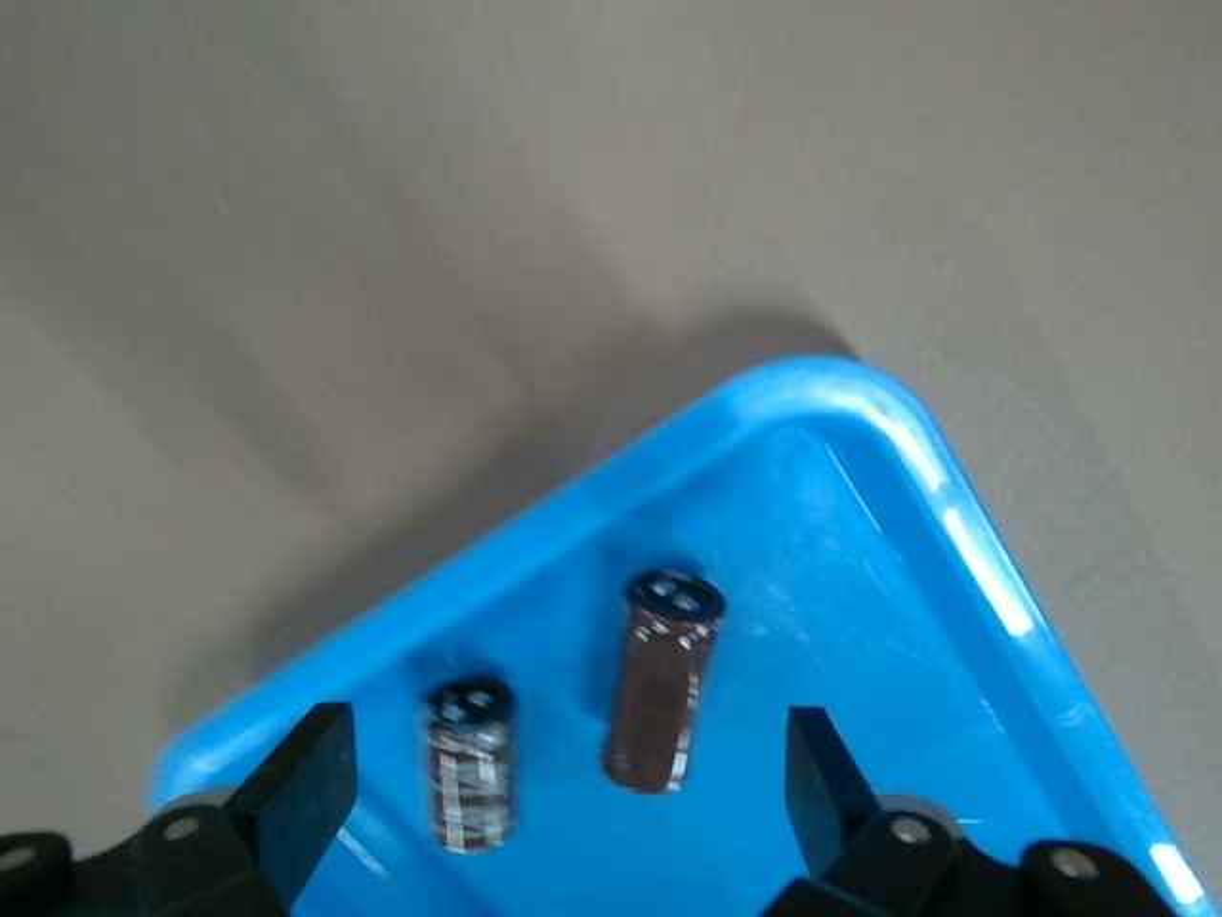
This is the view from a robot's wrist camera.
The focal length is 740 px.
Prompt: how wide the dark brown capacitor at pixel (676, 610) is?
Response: approx. 23 millimetres

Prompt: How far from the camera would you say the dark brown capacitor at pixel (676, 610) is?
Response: approx. 204 millimetres

